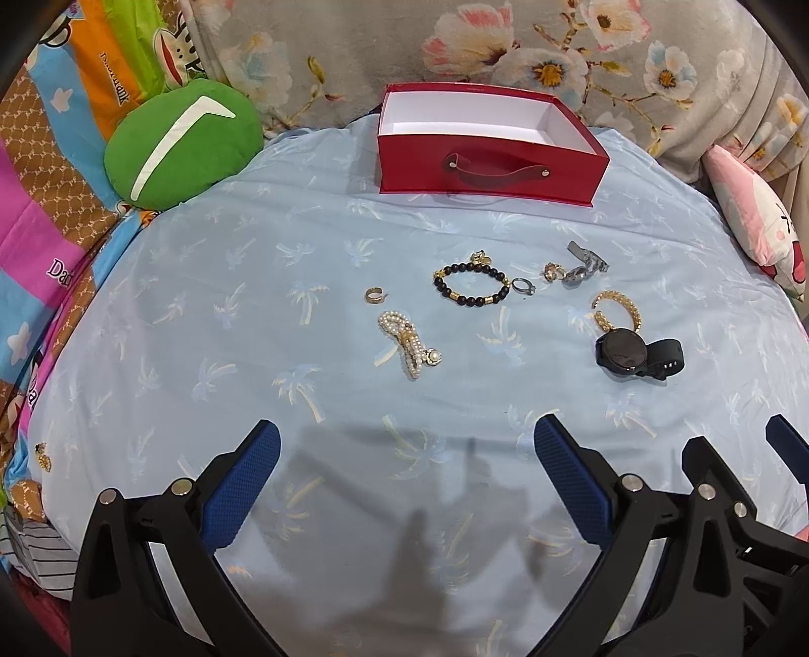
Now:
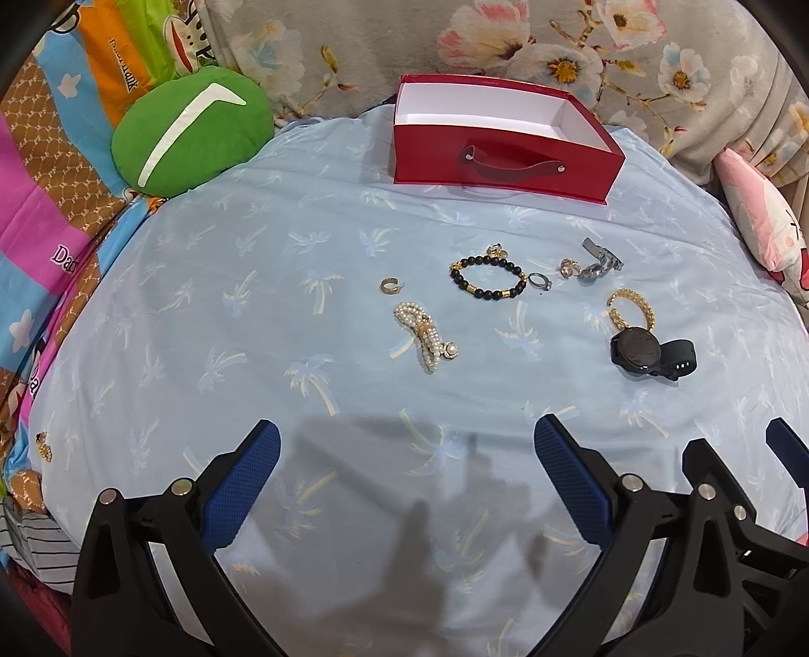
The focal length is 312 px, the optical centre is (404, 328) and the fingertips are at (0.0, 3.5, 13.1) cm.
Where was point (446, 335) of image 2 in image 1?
[429, 343]
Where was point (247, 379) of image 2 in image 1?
[238, 388]
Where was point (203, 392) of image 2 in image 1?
[196, 401]
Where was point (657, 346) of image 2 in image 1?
[643, 346]
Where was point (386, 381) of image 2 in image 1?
[370, 388]
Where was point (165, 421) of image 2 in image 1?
[161, 430]
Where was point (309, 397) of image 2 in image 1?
[296, 405]
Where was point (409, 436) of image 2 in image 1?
[393, 442]
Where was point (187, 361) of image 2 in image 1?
[181, 372]
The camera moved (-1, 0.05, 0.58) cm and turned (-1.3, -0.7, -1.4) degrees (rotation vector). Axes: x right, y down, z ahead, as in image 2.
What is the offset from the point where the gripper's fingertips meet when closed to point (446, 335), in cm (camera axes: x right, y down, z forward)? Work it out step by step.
In image 1: (429, 343)
Lens distortion: small
With the camera's turn undone = (429, 343) rotated by (1.3, 0.7, 1.4) degrees = (433, 337)
Shift in x = 433 − 446 = -13 px
Pixels from centre = 433 − 404 = 29 px
Depth = (focal length × move right − pixels from centre × move ahead) / shift = (312 × (-1) − 29 × 0.58) / (-13) = (-312 − 16.82) / (-13) = -328.82 / (-13) = 25.3 cm
Right of the camera = (x − centre x) × depth / focal length = (446 − 404) × 25.3 / 312 = 3.4 cm
Down from the camera = (y − centre y) × depth / focal length = (335 − 328) × 25.3 / 312 = 0.6 cm
Offset = (right, down, depth) − fingertips = (3.4, 0.6, 25.3) − (0.0, 3.5, 13.1) = (3.4, -2.9, 12.2) cm
Is that point where the fingertips would close? no
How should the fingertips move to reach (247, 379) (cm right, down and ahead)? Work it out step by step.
In image 1: (238, 388)
Lens distortion: too large to triangulate
Depth by eye ≈ 22.5 cm
Right of the camera ≈ -12.6 cm
Down from the camera ≈ 4.1 cm
Offset = (right, down, depth) − fingertips = (-12.6, 4.1, 22.5) − (0.0, 3.5, 13.1) = (-12.6, 0.6, 9.4) cm
Is that point where the fingertips would close? no
